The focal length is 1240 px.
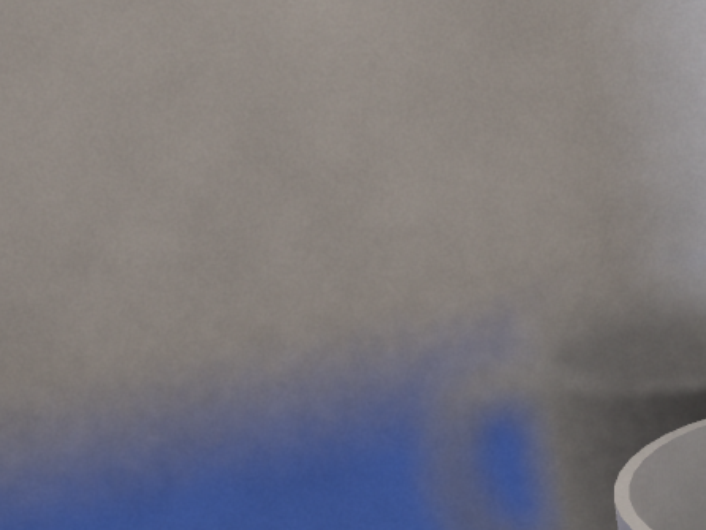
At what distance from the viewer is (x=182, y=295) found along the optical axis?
275mm

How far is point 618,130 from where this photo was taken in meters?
0.272

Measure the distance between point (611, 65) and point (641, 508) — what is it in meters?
0.095

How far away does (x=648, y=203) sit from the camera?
27.6 centimetres

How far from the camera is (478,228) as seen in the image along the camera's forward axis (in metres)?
0.275

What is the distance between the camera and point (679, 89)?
27.0 centimetres

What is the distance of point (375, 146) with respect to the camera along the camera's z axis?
0.270 metres

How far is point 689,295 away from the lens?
0.281m

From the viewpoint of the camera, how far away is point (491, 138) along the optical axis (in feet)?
0.888

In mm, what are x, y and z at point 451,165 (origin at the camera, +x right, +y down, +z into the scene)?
(22, -22, 271)

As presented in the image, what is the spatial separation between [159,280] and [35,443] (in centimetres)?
4.7

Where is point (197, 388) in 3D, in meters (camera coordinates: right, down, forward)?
(-0.035, 0.028, 0.280)

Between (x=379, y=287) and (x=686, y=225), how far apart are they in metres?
0.071

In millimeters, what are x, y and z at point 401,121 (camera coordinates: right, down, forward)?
(10, -31, 269)

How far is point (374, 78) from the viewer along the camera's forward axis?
10.49 inches
